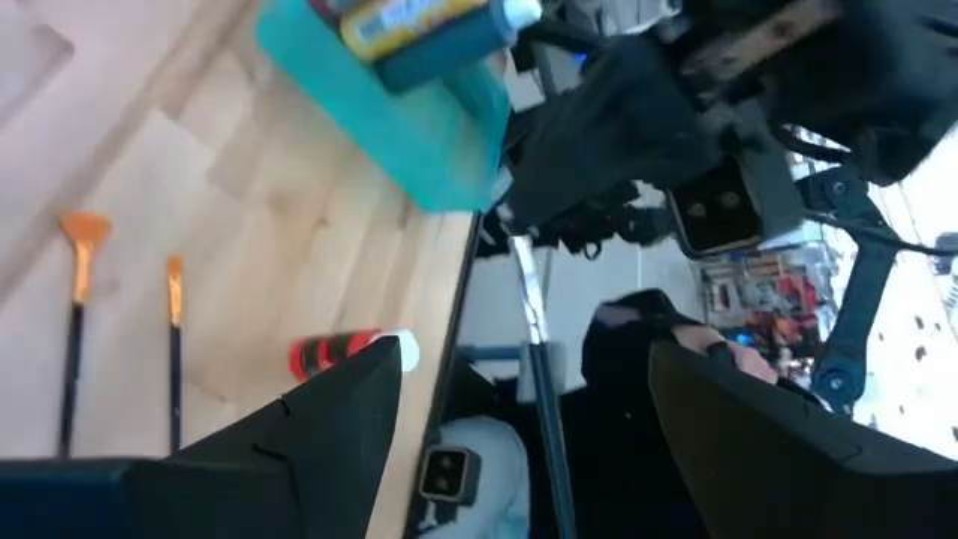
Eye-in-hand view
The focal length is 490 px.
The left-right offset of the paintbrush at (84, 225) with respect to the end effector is 0.22 metres left.
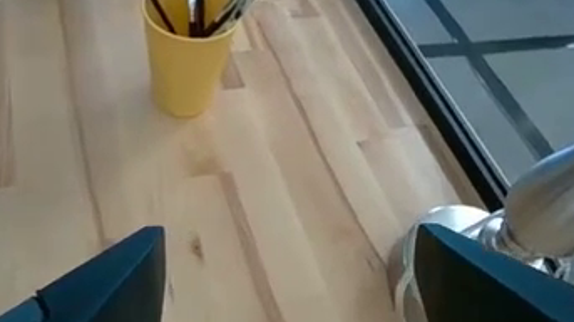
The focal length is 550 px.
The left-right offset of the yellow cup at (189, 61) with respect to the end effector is 0.06 metres left.
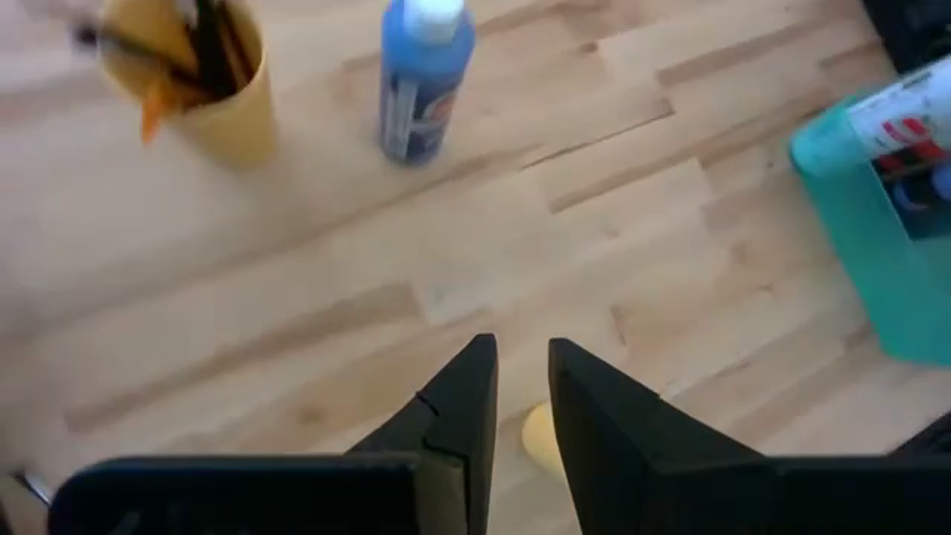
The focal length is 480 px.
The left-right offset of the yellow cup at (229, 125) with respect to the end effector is 0.15 metres left.
